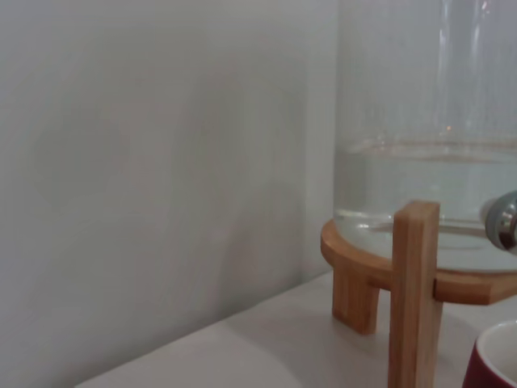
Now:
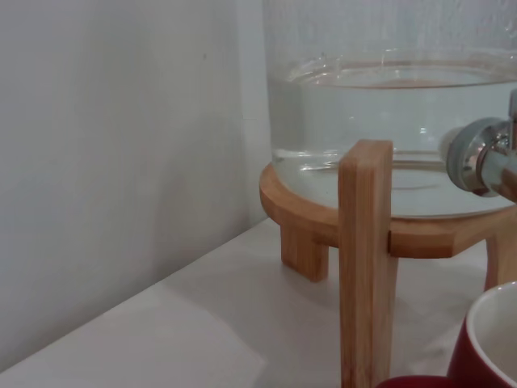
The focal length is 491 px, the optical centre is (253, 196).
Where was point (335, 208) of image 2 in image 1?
[388, 256]
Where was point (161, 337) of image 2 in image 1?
[223, 367]
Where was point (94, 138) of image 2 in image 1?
[183, 189]
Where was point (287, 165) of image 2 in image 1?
[347, 222]
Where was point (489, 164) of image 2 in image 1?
out of view
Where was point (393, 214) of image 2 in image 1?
[438, 266]
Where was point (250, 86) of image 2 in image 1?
[312, 157]
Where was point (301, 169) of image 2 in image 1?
[359, 226]
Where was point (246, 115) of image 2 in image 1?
[308, 181]
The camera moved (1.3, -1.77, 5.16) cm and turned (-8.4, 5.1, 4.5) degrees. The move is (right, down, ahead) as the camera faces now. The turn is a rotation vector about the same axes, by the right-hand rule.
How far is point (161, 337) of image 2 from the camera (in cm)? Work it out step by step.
Match in image 1: (223, 367)
Lens distortion: small
With the camera's turn undone = (223, 367) rotated by (8.4, -5.1, -4.5) degrees = (191, 294)
Disparity in y = 294 - 337 = -43 px
Pixels from centre = 294 - 196 = 98 px
Depth = (focal length × move down - pixels from centre × move ahead) / disparity = (491 × (-1.77) - 98 × 5.16) / (-43) = (-869.07 - 505.68) / (-43) = -1374.75 / (-43) = 32.0 cm
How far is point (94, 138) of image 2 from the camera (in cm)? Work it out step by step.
Match in image 1: (183, 189)
Lens distortion: small
With the camera's turn undone = (183, 189) rotated by (8.4, -5.1, -4.5) degrees = (133, 123)
Disparity in x = 133 - 94 = 39 px
Pixels from centre = 133 - 253 = -120 px
Depth = (focal length × move right - pixels from centre × move ahead) / disparity = (491 × 1.3 - (-120) × 5.16) / 39 = (638.3 - (-619.2)) / 39 = 1257.5 / 39 = 32.2 cm
